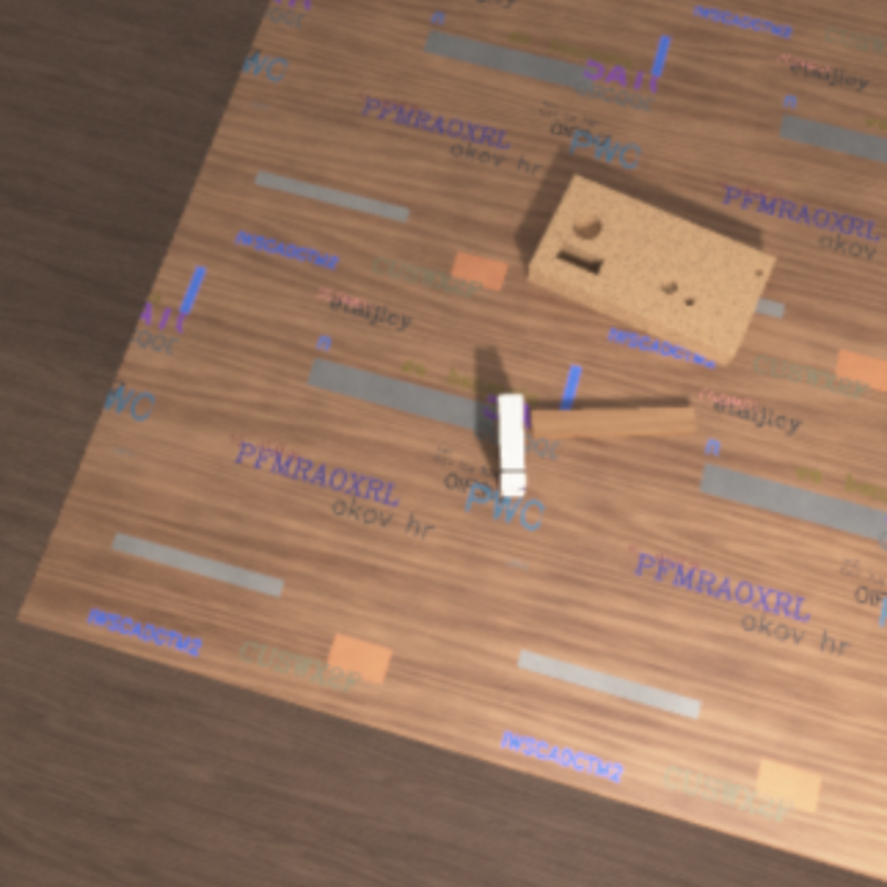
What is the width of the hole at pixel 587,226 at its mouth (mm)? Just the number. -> 26
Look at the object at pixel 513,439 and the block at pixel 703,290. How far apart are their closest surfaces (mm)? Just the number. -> 115
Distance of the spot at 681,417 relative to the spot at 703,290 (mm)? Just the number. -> 113
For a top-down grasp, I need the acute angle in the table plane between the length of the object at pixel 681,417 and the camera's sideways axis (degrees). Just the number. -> 0
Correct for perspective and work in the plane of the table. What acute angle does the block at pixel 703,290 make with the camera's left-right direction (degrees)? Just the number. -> 26
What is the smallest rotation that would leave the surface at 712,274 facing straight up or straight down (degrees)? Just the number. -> 0
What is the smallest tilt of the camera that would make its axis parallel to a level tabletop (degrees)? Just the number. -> 77
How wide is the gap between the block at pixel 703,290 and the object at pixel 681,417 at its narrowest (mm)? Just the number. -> 51
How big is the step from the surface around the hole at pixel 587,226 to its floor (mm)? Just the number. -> 13
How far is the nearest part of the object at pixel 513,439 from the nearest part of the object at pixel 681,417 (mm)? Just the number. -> 10
